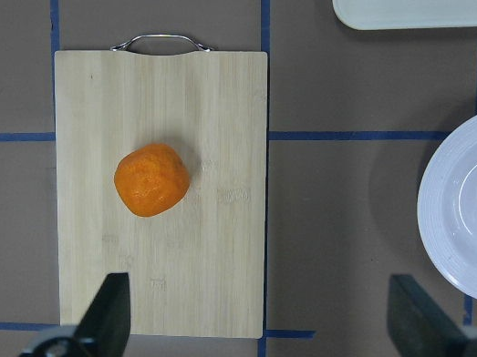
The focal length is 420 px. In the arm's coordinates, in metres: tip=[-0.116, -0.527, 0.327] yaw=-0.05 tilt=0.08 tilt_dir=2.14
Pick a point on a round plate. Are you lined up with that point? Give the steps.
Round plate: pixel (464, 192)
Going straight down, the gripper lands at: (247, 176)
Error right in the image ≈ 0.242 m
Error up in the image ≈ -0.021 m
Image right, in the arm's axes = (cos(yaw), sin(yaw)) = (cos(-0.05), sin(-0.05)) = (0.999, -0.050)
Image up, in the arm's axes = (-sin(yaw), cos(yaw)) = (0.050, 0.999)
Move = error right × image right + error up × image up = 0.242 × (0.999, -0.050) + (-0.021) × (0.050, 0.999) = (0.241, -0.033) m
New position = tip + move = (-0.116, -0.527) + (0.241, -0.033) = (0.125, -0.560) m
Length of the move = √(0.241² + (-0.033)²) = 0.243 m
Lined up (within 0.02 m)? 0.243 ≥ 0.02, so no
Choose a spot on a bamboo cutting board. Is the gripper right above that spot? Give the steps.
Bamboo cutting board: pixel (192, 259)
Going straight down, the gripper lands at: (247, 176)
Error right in the image ≈ -0.065 m
Error up in the image ≈ -0.096 m
Image right, in the arm's axes = (cos(yaw), sin(yaw)) = (cos(-0.05), sin(-0.05)) = (0.999, -0.050)
Image up, in the arm's axes = (-sin(yaw), cos(yaw)) = (0.050, 0.999)
Move = error right × image right + error up × image up = -0.065 × (0.999, -0.050) + (-0.096) × (0.050, 0.999) = (-0.070, -0.093) m
New position = tip + move = (-0.116, -0.527) + (-0.070, -0.093) = (-0.186, -0.620) m
Length of the move = √((-0.070)² + (-0.093)²) = 0.116 m
Lined up (within 0.02 m)? 0.116 ≥ 0.02, so no
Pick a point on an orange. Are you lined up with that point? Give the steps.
Orange: pixel (151, 177)
Going straight down, the gripper lands at: (247, 176)
Error right in the image ≈ -0.095 m
Error up in the image ≈ 0.010 m
Image right, in the arm's axes = (cos(yaw), sin(yaw)) = (cos(-0.05), sin(-0.05)) = (0.999, -0.050)
Image up, in the arm's axes = (-sin(yaw), cos(yaw)) = (0.050, 0.999)
Move = error right × image right + error up × image up = -0.095 × (0.999, -0.050) + 0.010 × (0.050, 0.999) = (-0.094, 0.015) m
New position = tip + move = (-0.116, -0.527) + (-0.094, 0.015) = (-0.210, -0.512) m
Length of the move = √((-0.094)² + 0.015²) = 0.095 m
Lined up (within 0.02 m)? 0.095 ≥ 0.02, so no
